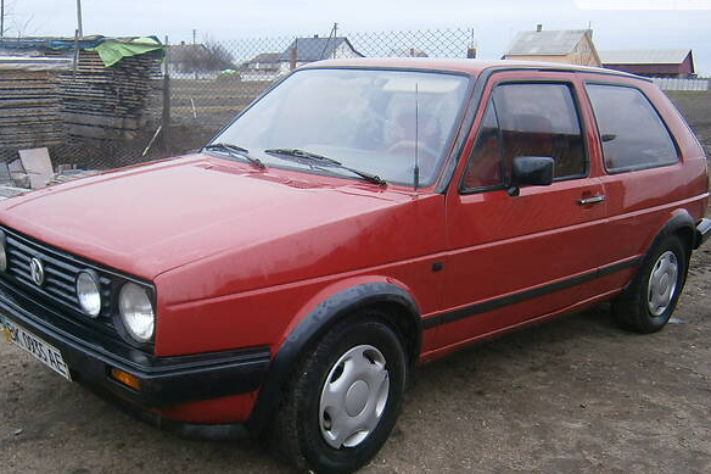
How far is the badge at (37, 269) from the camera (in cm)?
239.5
